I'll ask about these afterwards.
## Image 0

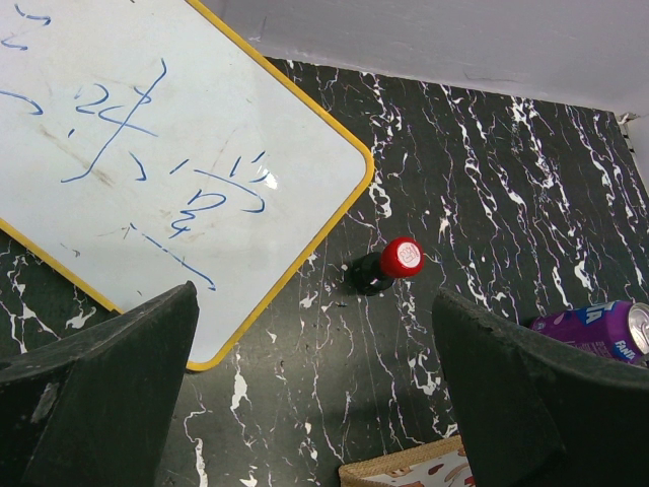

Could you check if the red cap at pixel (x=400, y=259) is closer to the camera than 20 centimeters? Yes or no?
No
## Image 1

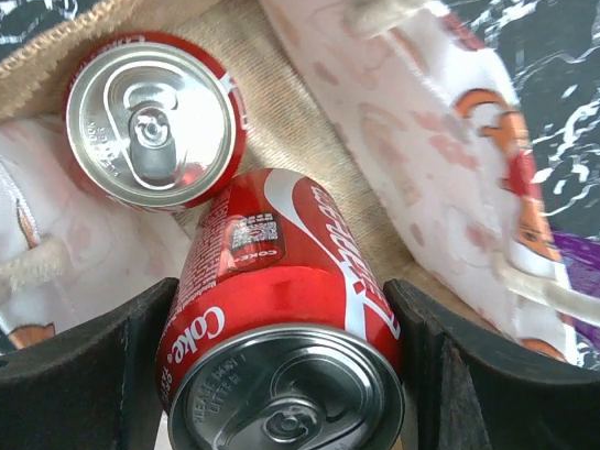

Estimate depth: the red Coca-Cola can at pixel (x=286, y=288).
The depth is 10.1 centimeters.
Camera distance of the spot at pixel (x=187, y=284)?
That's 11.8 centimeters.
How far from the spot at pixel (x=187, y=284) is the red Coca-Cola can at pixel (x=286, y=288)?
I get 3.3 centimeters.
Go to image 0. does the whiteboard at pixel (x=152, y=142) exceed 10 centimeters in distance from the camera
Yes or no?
Yes
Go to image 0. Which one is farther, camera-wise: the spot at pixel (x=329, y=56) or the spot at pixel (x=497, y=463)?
The spot at pixel (x=329, y=56) is farther.
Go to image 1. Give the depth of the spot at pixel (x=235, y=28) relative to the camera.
Approximately 24.4 centimeters.
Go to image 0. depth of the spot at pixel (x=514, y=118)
It's 59.3 centimeters away.
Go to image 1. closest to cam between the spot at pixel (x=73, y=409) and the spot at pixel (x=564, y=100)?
The spot at pixel (x=73, y=409) is closer.
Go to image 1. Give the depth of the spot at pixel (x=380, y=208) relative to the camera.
Somewhere near 29.4 centimeters.
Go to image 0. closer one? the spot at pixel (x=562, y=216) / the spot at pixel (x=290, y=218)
That's the spot at pixel (x=290, y=218).
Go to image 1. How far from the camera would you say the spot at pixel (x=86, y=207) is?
About 16.8 centimeters from the camera.
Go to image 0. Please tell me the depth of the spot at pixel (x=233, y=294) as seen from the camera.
That's 29.1 centimeters.
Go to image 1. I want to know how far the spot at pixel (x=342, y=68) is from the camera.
About 19.4 centimeters.
